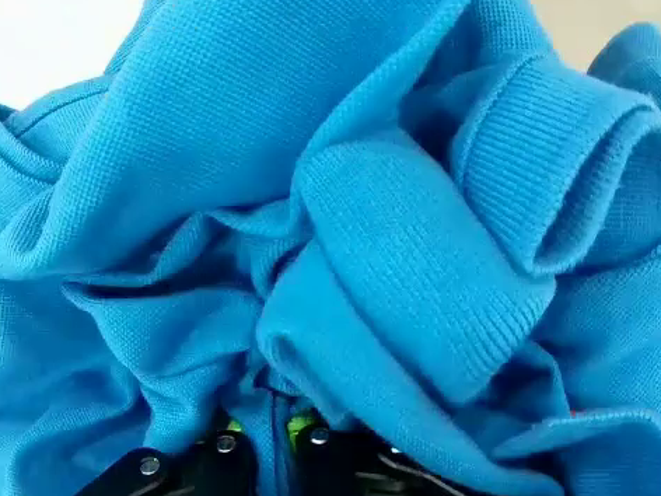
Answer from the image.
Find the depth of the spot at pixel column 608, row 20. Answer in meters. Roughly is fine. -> ~0.21 m.
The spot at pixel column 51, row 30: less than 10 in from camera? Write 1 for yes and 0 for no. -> 1
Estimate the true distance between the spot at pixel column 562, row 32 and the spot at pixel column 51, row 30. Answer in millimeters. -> ~226 mm.
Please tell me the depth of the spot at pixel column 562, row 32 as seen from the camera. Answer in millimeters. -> ~214 mm.
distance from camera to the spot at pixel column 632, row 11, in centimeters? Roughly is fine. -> ~21 cm.
